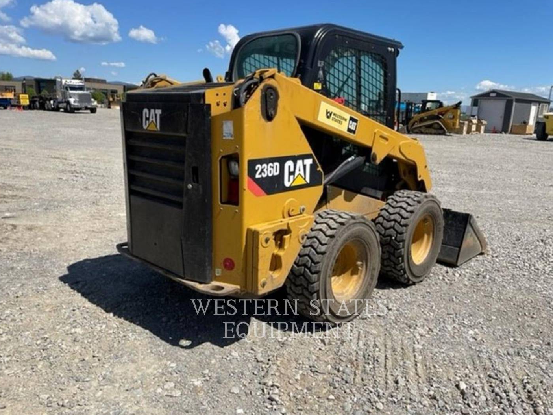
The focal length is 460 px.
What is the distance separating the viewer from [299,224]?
11.3 ft

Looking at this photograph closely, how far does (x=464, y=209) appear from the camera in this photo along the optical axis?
8.43 metres

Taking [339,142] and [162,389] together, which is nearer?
[162,389]

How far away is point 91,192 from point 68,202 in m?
0.92

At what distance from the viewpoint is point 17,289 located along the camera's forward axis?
4341 millimetres

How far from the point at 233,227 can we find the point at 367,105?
2115 millimetres

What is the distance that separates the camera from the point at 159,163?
11.7 feet

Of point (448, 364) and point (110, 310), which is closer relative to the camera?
point (448, 364)

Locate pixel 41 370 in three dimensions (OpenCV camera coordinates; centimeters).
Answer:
(-159, 110, 309)

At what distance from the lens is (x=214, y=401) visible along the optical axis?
287 cm

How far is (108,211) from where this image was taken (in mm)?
7406

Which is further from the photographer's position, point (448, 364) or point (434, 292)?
point (434, 292)

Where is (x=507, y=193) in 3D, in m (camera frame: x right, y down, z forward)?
(5.15, -0.31, 10.25)

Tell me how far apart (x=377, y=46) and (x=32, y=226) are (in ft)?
16.6

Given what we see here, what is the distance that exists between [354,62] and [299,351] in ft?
8.56

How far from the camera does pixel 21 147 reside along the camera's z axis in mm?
14711

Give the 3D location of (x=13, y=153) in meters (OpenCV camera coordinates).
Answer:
(-7.64, -1.57, 13.38)

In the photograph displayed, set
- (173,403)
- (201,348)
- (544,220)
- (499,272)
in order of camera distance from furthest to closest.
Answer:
(544,220), (499,272), (201,348), (173,403)

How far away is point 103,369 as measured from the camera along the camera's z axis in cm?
315

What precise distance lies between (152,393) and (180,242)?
42.4 inches

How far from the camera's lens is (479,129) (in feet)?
111

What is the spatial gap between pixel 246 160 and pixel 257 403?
156 centimetres

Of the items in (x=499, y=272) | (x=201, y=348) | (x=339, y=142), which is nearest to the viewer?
(x=201, y=348)
